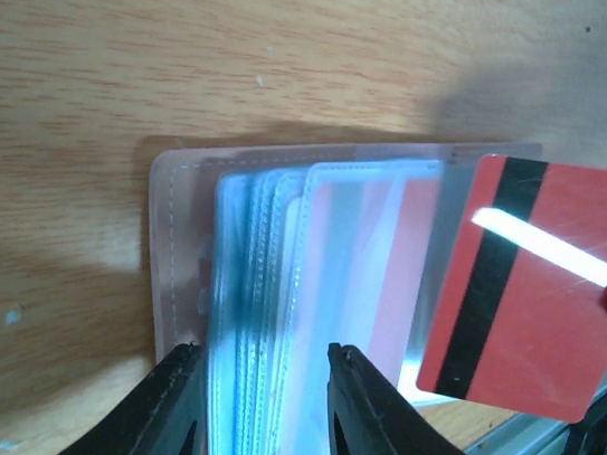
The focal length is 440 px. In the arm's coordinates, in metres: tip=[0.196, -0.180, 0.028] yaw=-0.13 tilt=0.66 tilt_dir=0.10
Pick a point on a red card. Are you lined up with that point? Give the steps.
Red card: at (527, 337)
Spot straight below the gripper: (239, 345)
Offset right in the picture ≈ 0.079 m
Offset up in the picture ≈ -0.012 m
Picture right, in the arm's axes = (cos(yaw), sin(yaw)) = (cos(-0.13), sin(-0.13)) = (0.992, -0.130)
Picture up, in the arm's axes = (-sin(yaw), cos(yaw)) = (0.130, 0.992)
Move = offset right * picture right + offset up * picture up = 0.079 * (0.992, -0.130) + (-0.012) * (0.130, 0.992) = (0.077, -0.022) m
Goal = tip + move = (0.196, -0.180) + (0.077, -0.022) = (0.273, -0.202) m
Length of the move = sqrt(0.077^2 + (-0.022)^2) = 0.080 m
Lined up (within 0.02 m)? 0.080 >= 0.02, so no
